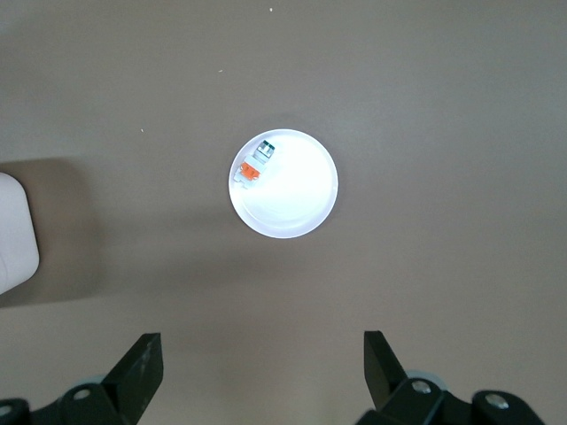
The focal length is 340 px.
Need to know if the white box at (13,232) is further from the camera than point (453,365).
No.

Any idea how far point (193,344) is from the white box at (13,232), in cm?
I get 35 cm.

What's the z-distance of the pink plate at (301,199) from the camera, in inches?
It's about 24 in away.

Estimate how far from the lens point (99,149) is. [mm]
Point (99,149) sits about 590 mm away.

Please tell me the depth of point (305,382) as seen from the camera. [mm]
I'd estimate 650 mm.

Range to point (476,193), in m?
The depth is 0.60 m.

